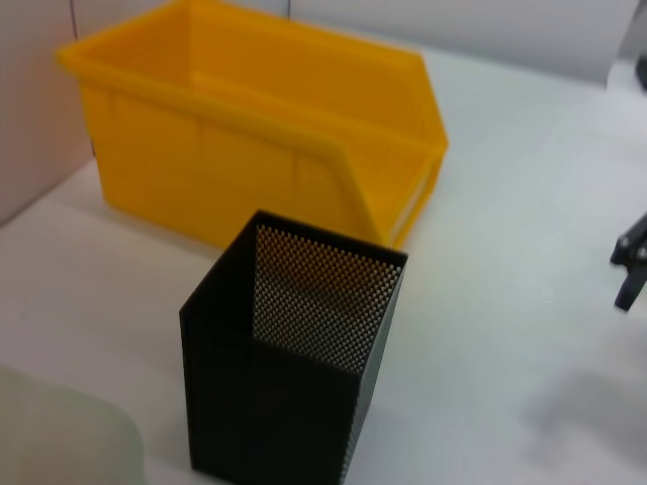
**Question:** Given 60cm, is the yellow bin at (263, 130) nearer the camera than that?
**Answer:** Yep

